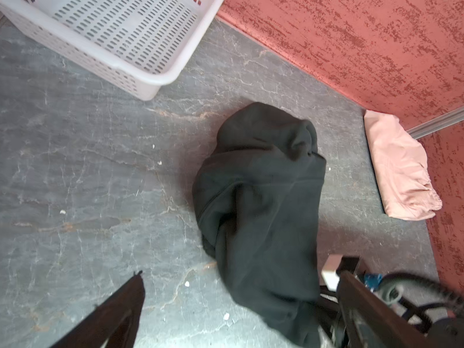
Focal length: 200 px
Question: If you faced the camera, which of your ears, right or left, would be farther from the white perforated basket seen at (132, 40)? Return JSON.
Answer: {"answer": "left"}

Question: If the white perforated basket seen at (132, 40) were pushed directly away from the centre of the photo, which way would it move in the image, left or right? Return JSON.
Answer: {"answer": "left"}

